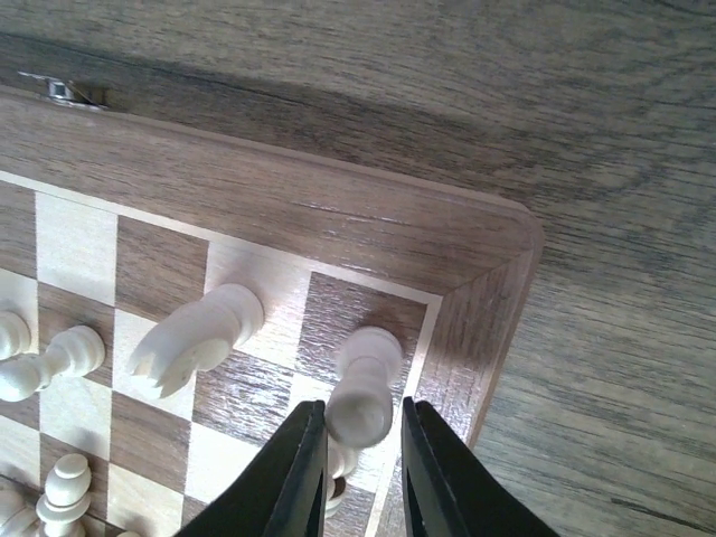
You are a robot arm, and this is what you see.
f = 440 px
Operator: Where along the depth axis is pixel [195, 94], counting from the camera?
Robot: 0.137 m.
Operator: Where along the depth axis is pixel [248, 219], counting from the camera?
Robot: 0.115 m.
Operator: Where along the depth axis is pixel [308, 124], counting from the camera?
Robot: 0.129 m.
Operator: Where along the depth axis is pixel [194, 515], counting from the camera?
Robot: 0.148 m.
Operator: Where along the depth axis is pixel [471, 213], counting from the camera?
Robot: 0.099 m.
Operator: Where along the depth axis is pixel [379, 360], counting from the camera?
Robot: 0.102 m.
